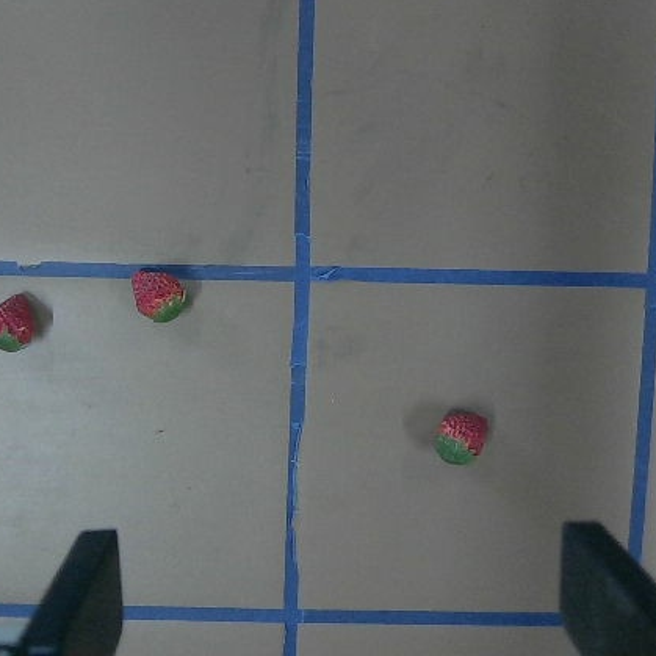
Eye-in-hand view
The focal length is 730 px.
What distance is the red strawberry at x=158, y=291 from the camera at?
45.7 cm
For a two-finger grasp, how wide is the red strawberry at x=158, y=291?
3.1 cm
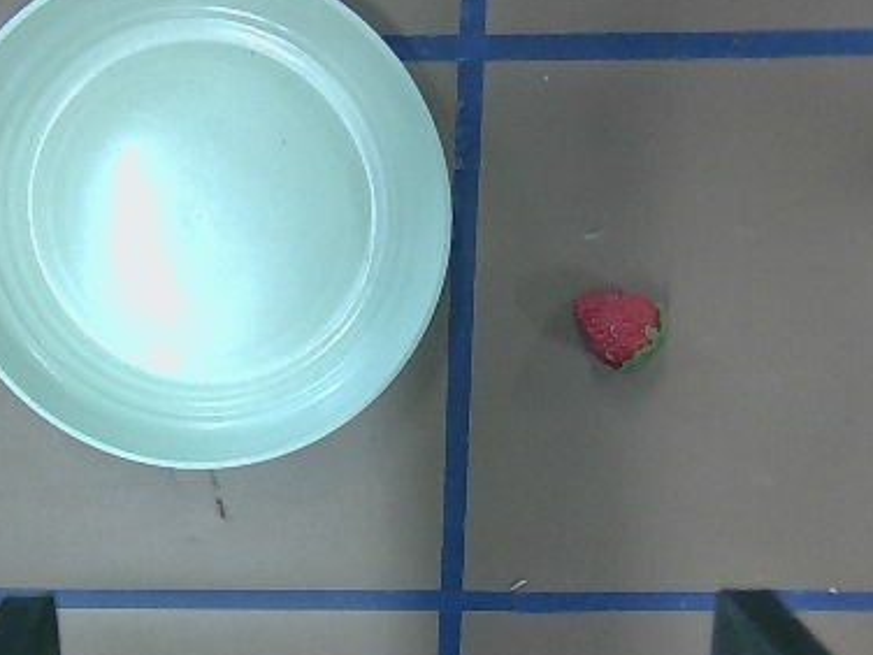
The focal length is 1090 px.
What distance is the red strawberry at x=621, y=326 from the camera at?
42.1 cm
